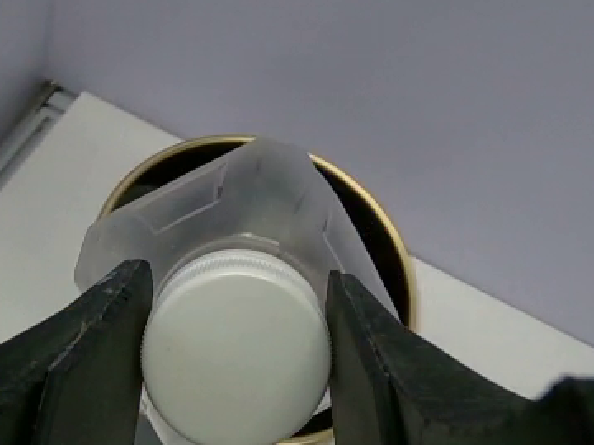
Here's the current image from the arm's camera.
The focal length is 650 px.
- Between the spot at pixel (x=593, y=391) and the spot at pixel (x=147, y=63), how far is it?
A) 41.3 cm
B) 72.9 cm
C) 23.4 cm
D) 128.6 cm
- B
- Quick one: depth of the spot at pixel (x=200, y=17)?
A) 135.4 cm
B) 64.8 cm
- B
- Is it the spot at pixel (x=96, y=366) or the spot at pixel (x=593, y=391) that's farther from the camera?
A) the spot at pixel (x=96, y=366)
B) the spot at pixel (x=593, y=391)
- A
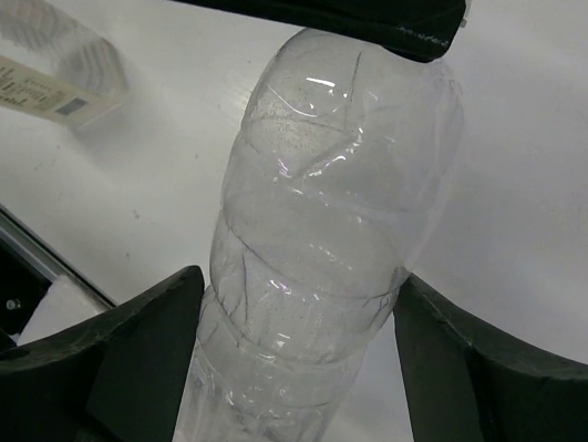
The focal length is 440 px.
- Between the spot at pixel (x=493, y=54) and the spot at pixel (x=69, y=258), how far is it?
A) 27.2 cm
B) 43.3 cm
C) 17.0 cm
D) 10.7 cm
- B
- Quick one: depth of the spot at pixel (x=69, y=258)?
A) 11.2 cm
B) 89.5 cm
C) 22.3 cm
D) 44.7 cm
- D
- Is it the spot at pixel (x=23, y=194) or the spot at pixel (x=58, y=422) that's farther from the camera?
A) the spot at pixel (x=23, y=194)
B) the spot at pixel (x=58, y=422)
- A
